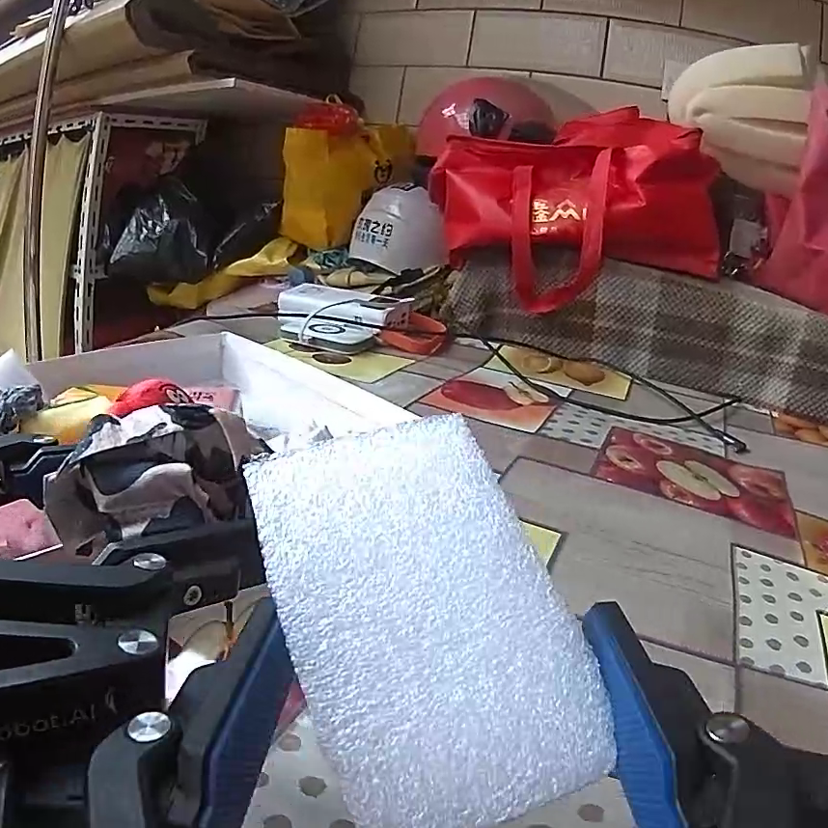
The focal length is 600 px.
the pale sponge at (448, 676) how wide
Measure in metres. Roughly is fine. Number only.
0.05

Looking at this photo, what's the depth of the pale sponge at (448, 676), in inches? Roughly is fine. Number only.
4

